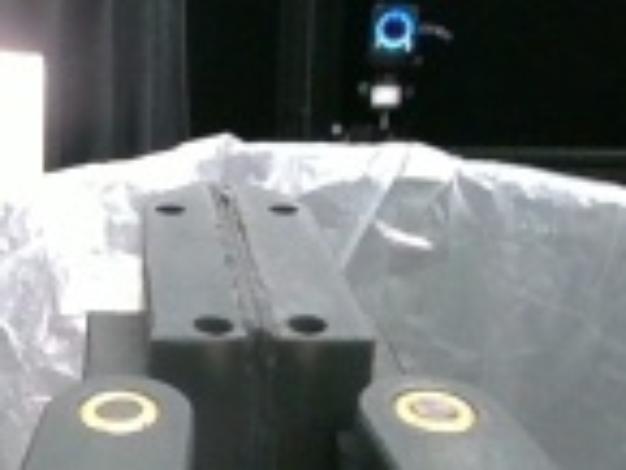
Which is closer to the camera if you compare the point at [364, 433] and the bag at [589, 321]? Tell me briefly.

The point at [364, 433] is closer to the camera.

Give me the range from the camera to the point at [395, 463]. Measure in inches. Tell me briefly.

2.8 inches.

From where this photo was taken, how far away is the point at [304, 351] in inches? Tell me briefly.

Estimated at 3.3 inches.

